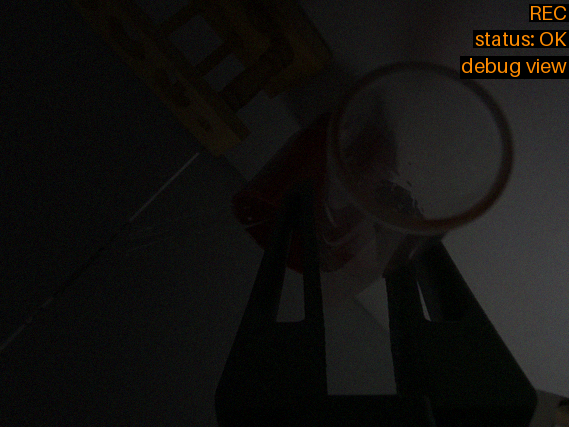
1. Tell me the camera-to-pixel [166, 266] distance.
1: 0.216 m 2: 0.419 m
2
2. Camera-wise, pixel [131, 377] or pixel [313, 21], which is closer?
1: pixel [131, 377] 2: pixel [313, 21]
2
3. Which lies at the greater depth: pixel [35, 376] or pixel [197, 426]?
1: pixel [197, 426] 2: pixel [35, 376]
1
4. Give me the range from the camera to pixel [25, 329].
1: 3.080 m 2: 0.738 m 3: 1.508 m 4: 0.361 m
4
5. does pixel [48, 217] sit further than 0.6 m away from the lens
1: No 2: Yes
1
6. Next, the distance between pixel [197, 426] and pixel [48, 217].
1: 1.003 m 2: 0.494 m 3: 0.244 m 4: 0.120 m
3
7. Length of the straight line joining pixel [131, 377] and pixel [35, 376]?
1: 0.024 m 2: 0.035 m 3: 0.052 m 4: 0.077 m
4
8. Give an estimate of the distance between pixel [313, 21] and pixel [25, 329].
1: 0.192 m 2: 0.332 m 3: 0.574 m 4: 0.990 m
2
